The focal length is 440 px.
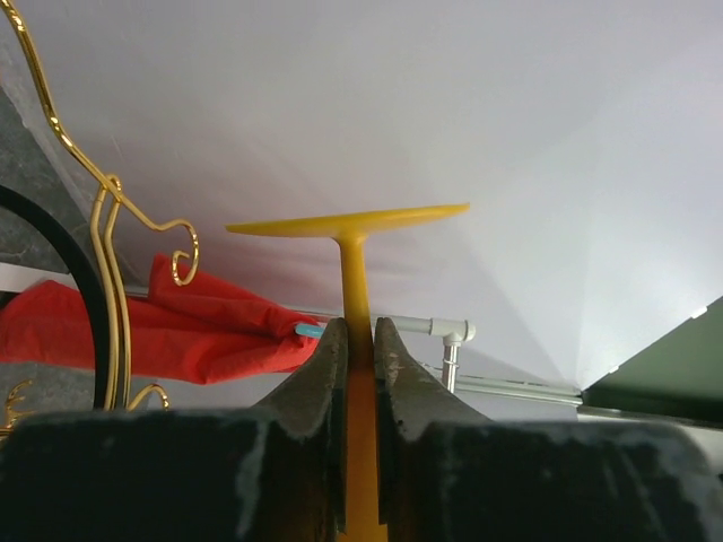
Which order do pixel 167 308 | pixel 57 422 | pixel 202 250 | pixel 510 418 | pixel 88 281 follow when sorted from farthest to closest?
1. pixel 510 418
2. pixel 202 250
3. pixel 167 308
4. pixel 88 281
5. pixel 57 422

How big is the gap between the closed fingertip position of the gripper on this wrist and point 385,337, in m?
0.027

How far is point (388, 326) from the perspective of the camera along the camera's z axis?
13.4cm

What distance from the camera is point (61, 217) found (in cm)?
56.1

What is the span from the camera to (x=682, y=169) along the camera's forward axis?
1.578 feet

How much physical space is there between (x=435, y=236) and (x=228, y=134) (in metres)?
0.288

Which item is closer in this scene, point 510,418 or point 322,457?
point 322,457

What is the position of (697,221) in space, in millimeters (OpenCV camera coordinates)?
(411, -61, 544)

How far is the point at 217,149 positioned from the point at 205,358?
23.3 cm

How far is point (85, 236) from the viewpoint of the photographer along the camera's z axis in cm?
61.3

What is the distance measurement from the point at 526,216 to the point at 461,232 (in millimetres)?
85

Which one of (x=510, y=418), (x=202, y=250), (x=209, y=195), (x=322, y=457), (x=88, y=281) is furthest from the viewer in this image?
(x=510, y=418)

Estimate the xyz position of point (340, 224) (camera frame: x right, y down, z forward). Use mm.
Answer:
(-8, -14, 133)

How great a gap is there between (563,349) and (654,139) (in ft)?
1.626

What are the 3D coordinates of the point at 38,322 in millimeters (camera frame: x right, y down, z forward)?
(-354, 56, 468)

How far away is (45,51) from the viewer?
1.384ft

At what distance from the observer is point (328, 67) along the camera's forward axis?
416 millimetres

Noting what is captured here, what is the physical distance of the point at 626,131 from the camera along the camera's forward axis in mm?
448

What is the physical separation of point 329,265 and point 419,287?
147mm

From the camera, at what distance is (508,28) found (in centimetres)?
37.7

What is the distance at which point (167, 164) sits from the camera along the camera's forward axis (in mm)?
522

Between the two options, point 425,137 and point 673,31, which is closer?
point 673,31

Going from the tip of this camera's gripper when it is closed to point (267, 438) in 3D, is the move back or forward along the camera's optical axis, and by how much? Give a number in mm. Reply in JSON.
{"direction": "back", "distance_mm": 111}

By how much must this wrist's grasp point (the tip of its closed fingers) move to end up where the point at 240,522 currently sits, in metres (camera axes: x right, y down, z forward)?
(-0.007, 0.000, -0.117)

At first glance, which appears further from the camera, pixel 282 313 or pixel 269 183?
pixel 269 183

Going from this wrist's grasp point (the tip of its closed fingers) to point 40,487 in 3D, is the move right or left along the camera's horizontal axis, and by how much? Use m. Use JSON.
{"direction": "left", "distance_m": 0.021}

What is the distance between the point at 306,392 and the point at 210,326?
439 millimetres
